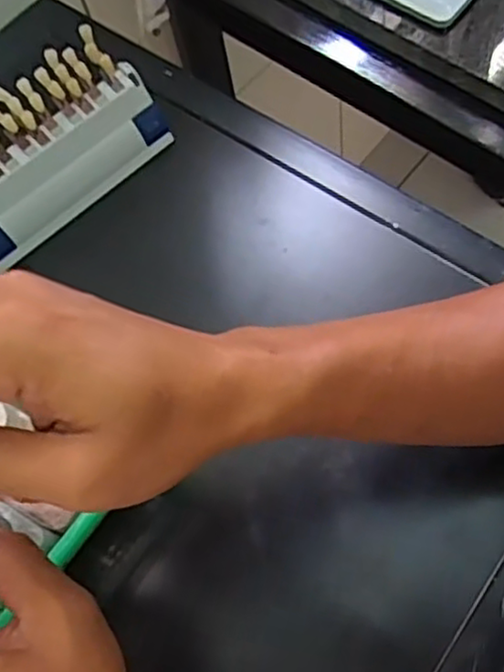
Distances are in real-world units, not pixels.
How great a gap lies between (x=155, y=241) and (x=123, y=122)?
0.087 metres

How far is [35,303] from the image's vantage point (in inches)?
9.53

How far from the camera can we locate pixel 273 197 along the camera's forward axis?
54.5 centimetres

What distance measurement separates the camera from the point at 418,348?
12.16 inches

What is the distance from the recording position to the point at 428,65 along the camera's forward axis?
505 millimetres

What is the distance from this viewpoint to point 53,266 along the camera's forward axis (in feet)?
1.798

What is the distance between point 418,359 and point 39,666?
0.208m

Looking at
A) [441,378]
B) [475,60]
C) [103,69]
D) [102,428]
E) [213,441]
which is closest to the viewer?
[102,428]

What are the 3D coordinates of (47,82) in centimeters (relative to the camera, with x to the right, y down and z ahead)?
(-13.1, -16.6, 51.1)

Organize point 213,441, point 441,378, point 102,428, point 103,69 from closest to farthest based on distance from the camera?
point 102,428, point 213,441, point 441,378, point 103,69

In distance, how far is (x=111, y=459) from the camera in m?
0.238

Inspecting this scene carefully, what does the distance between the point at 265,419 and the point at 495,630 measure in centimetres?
22.2

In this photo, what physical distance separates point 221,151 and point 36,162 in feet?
0.450

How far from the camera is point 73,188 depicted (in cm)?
54.5

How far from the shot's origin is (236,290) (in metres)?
0.546

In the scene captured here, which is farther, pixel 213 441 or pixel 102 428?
pixel 213 441

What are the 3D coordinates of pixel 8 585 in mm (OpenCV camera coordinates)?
(-101, 108, 295)

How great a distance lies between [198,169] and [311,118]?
1.382 ft

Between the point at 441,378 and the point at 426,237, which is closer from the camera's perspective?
the point at 441,378

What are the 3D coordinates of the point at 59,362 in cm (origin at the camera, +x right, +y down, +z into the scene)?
(-5.9, 1.0, 22.9)

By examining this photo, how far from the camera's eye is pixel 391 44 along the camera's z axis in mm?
517

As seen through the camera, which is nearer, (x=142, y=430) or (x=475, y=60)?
(x=142, y=430)

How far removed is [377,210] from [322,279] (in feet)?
0.220
